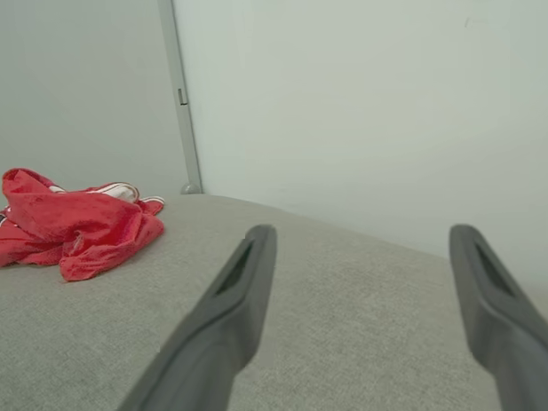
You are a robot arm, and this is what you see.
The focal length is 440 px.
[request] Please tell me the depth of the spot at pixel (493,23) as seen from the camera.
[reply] Roughly 521mm from the viewpoint.
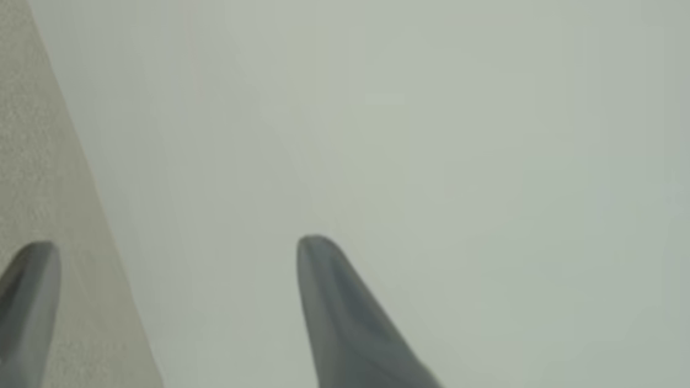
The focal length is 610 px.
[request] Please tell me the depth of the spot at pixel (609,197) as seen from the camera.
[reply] Roughly 780mm from the viewpoint.
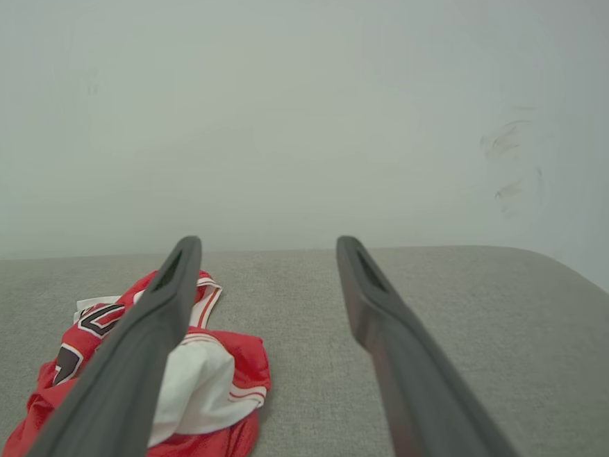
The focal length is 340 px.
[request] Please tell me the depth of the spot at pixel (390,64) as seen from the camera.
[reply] Roughly 584mm from the viewpoint.
